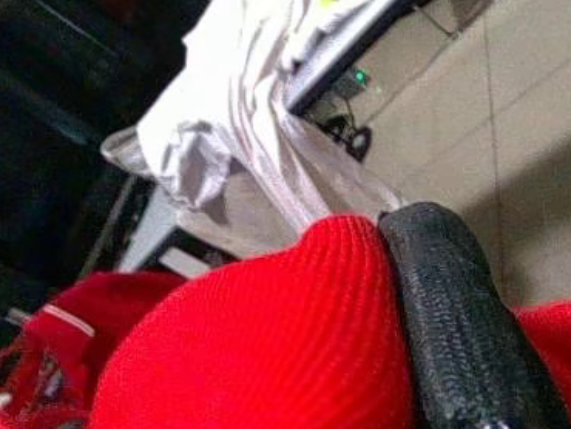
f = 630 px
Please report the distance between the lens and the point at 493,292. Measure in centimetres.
6.7 cm.
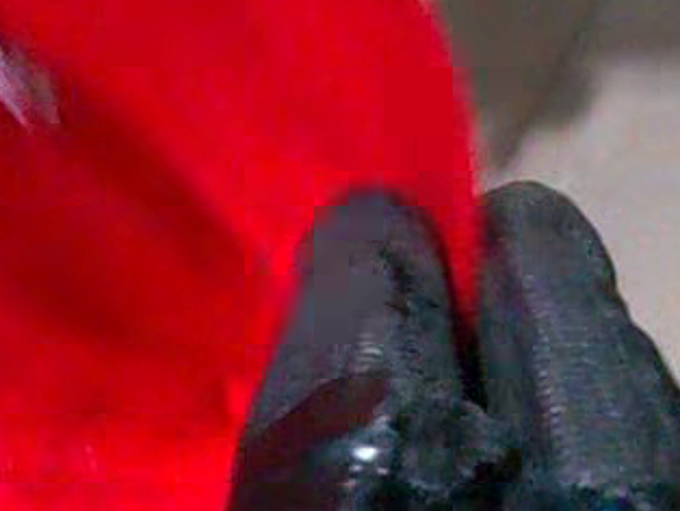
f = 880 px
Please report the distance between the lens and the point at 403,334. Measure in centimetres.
6.6 cm.
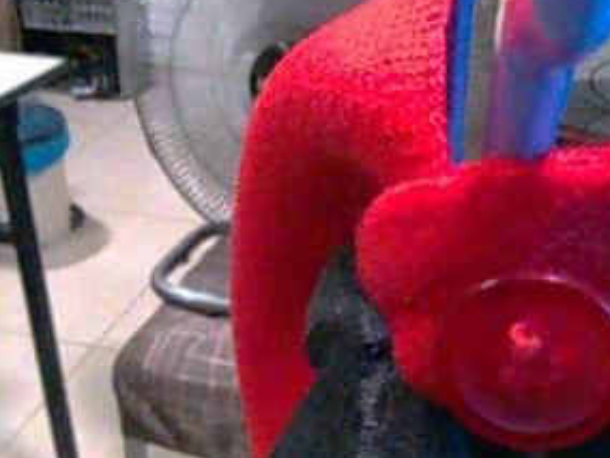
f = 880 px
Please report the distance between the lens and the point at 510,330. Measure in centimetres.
5.8 cm.
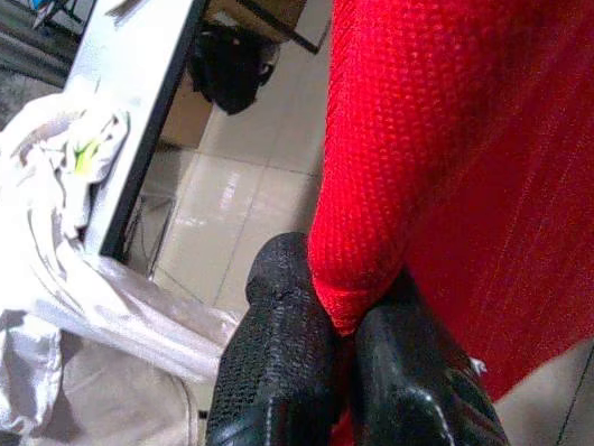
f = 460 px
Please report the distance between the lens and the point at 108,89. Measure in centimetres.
76.4 cm.
